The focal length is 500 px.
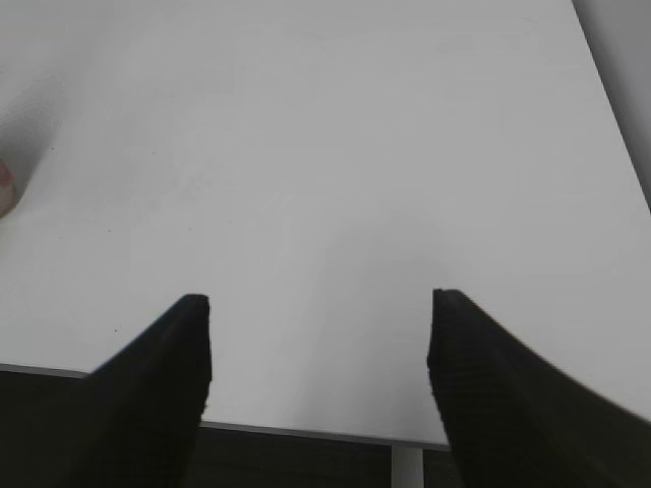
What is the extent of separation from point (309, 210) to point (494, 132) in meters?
0.212

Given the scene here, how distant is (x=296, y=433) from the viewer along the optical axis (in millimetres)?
337

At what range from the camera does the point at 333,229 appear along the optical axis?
1.414ft

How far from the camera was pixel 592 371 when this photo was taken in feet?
1.187

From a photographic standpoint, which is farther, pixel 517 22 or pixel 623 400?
pixel 517 22

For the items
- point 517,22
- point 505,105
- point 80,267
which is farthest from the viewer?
point 517,22

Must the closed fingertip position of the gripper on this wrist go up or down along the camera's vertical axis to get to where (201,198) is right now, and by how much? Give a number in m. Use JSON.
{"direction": "up", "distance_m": 0.049}

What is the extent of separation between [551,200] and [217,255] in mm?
302

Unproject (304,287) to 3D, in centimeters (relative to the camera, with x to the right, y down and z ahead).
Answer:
(-1.9, 4.9, 39.7)

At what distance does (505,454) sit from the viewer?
79 mm

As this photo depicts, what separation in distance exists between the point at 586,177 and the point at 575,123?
2.94 inches

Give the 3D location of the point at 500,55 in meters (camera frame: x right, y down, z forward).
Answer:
(0.200, -0.197, 0.582)

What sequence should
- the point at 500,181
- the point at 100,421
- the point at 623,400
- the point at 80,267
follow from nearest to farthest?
the point at 100,421
the point at 623,400
the point at 80,267
the point at 500,181

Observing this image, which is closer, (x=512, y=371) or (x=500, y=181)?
(x=512, y=371)

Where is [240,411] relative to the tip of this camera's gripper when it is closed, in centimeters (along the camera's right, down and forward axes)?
(-5.8, 10.1, 21.9)

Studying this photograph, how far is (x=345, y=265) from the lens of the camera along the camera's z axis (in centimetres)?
41.0

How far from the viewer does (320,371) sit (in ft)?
1.171

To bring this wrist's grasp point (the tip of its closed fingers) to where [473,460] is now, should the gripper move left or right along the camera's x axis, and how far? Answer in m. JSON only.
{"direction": "right", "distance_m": 0.029}

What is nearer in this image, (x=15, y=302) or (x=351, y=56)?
(x=15, y=302)

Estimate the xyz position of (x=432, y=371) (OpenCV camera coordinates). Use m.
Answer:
(0.025, 0.035, 0.119)

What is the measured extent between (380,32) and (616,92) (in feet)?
0.908

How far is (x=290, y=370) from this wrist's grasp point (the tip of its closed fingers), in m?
0.250

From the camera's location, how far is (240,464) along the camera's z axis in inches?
39.94

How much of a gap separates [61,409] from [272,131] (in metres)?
0.444

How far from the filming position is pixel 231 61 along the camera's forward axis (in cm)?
56.4

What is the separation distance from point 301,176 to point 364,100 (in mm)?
127

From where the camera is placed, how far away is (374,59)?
1.878 feet
